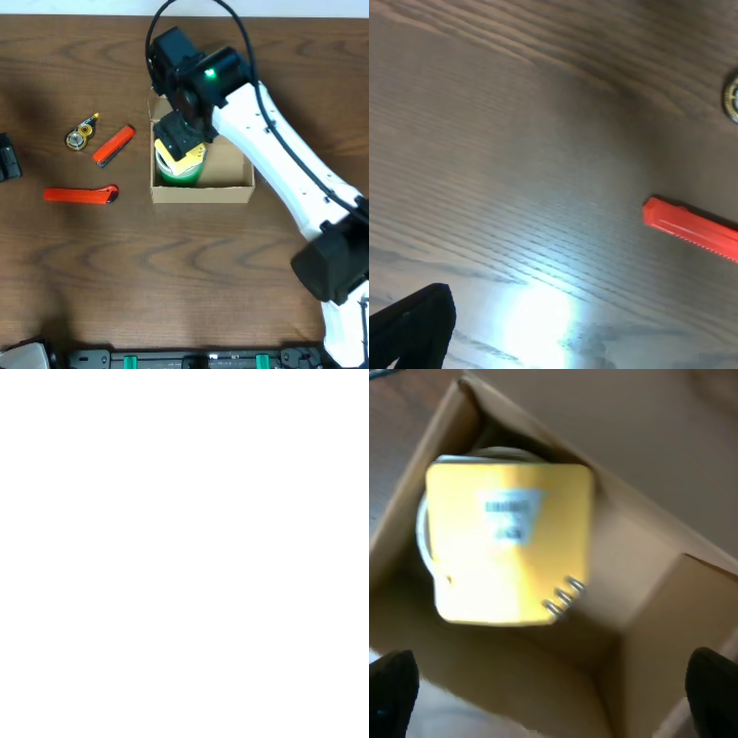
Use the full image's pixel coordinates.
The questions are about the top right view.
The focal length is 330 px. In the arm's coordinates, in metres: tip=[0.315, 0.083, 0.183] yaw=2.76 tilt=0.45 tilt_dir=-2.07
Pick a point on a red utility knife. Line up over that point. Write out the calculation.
Red utility knife: pixel (724, 238)
Going straight down, the gripper lands at: (589, 222)
Gap right in the picture ≈ 0.114 m
Gap up in the picture ≈ -0.011 m
Picture right, in the arm's axes = (cos(yaw), sin(yaw)) = (cos(2.76), sin(2.76)) = (-0.928, 0.372)
Picture up, in the arm's axes = (-sin(yaw), cos(yaw)) = (-0.372, -0.928)
Move = gap right × picture right + gap up × picture up = 0.114 × (-0.928, 0.372) + (-0.011) × (-0.372, -0.928) = (-0.102, 0.053) m
Target = tip + move = (0.315, 0.083) + (-0.102, 0.053) = (0.213, 0.136) m
Length of the move = √((-0.102)² + 0.053²) = 0.115 m
Lined up already (within 0.02 m)? 0.115 ≥ 0.02, so no
